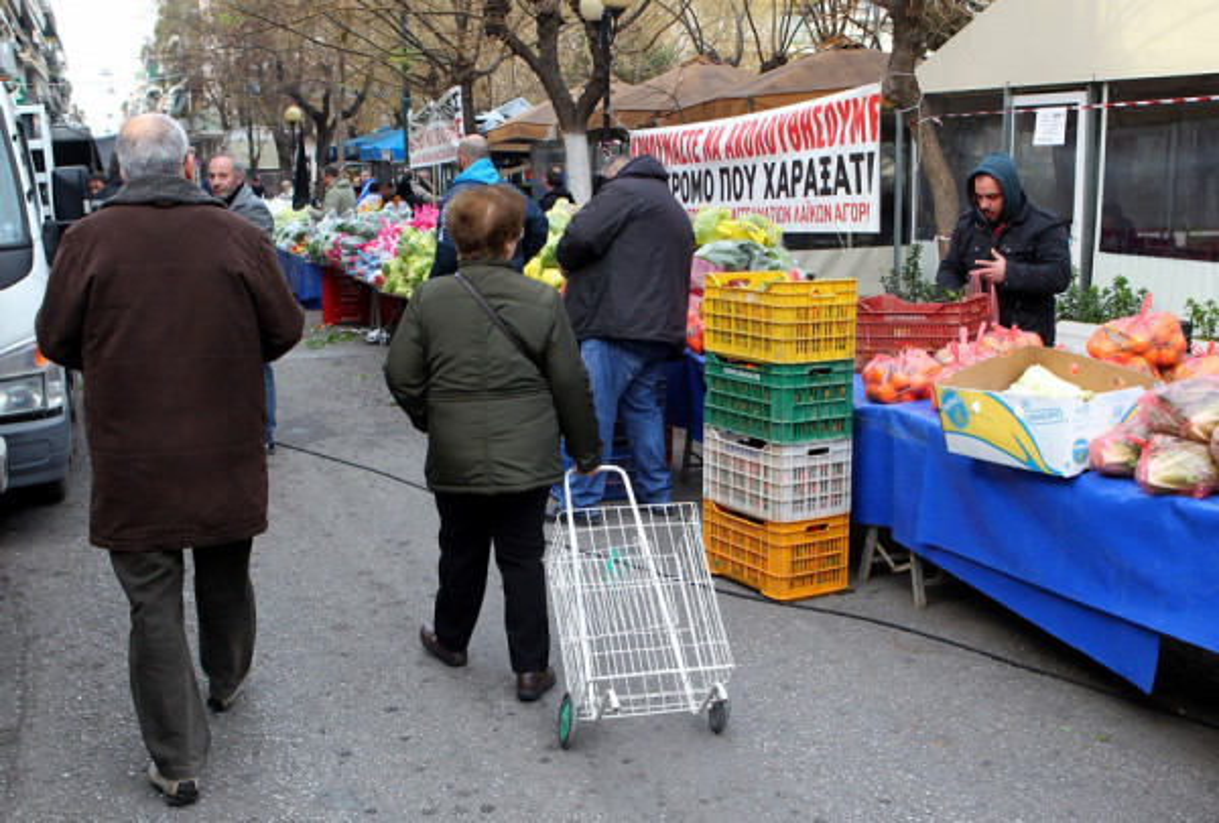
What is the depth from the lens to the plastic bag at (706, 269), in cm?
734.4
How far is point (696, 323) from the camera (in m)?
6.82
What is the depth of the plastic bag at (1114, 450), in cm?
395.9
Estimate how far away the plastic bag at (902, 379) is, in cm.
525.4
